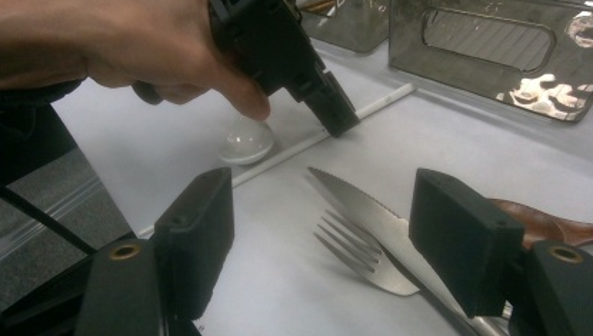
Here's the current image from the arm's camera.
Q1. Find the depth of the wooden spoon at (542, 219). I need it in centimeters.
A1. 15.9

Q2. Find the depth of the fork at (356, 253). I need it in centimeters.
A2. 17.8

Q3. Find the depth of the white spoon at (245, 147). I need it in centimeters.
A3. 23.9

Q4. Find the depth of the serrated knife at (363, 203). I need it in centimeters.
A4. 19.2

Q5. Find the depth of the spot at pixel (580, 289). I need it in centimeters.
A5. 5.5

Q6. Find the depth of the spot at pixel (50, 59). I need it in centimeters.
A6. 16.2

